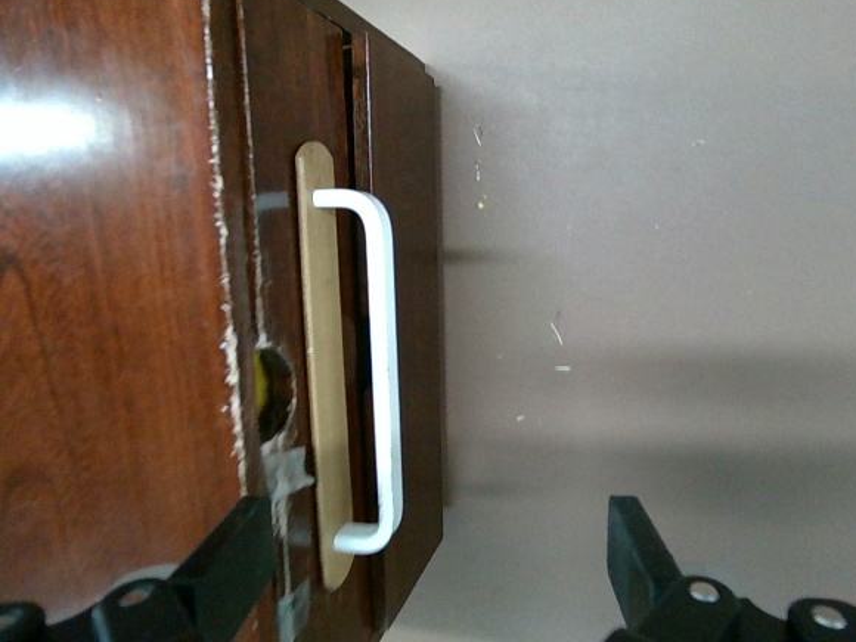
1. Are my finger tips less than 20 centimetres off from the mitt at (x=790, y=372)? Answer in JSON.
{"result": null}
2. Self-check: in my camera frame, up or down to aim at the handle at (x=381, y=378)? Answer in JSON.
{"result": "up"}
